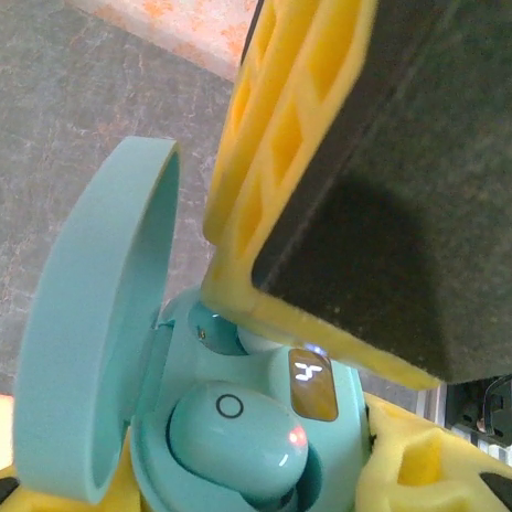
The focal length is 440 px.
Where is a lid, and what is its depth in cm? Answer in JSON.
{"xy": [96, 307], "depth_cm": 4.4}
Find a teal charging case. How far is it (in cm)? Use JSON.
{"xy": [104, 279], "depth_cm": 4.5}
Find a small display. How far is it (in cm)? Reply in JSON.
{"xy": [315, 401], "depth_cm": 7.5}
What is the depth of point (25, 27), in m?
0.589
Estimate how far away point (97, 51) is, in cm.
60.0
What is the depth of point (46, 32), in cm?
59.3
